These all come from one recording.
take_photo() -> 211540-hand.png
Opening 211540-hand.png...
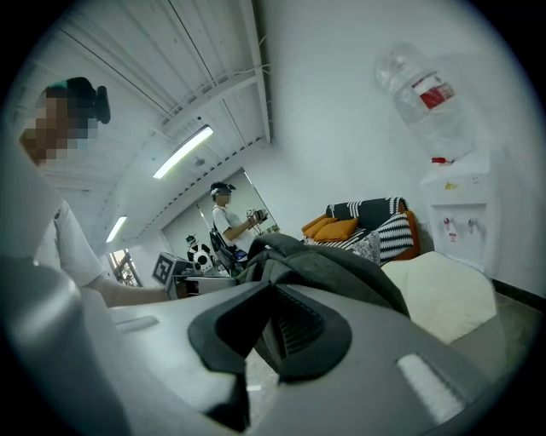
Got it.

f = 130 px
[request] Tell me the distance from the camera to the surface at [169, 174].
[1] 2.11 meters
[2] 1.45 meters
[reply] 1
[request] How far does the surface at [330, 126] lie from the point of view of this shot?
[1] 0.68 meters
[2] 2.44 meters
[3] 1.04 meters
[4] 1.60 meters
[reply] 3
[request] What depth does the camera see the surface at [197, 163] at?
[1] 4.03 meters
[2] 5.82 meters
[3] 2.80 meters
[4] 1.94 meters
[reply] 4
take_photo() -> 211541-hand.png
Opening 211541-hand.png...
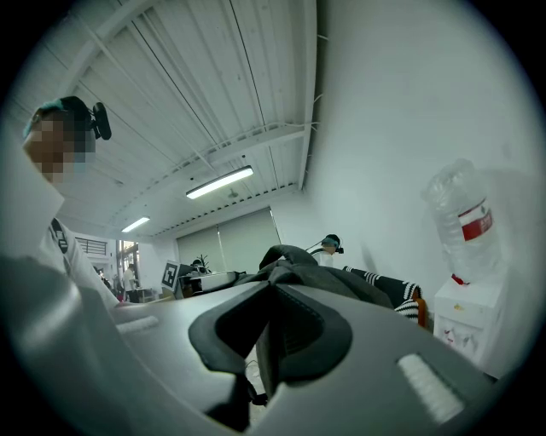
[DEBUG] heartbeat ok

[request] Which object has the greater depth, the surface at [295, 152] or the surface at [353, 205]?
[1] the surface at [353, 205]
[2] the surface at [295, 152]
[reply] 2
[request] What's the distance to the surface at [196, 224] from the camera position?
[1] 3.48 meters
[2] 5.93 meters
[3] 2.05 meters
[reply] 1
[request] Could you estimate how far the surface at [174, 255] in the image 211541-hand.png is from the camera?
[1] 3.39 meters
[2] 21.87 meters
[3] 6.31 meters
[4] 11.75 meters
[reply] 1
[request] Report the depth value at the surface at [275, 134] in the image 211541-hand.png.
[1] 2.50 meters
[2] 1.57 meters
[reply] 2
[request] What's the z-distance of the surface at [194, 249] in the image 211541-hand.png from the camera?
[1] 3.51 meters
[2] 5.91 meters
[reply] 1
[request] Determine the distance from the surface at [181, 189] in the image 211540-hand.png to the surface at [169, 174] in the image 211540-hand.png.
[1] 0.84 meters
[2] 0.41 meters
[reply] 1
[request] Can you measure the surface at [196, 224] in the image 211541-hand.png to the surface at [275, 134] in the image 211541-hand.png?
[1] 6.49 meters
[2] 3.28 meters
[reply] 2
